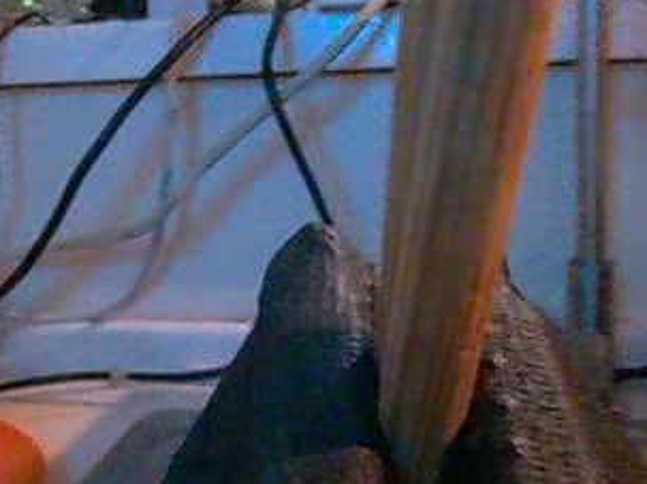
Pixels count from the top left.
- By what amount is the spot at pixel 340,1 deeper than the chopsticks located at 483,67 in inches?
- 16.0 inches
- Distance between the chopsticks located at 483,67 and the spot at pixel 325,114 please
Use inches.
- 17.6 inches
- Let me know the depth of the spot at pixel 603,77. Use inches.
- 17.0 inches
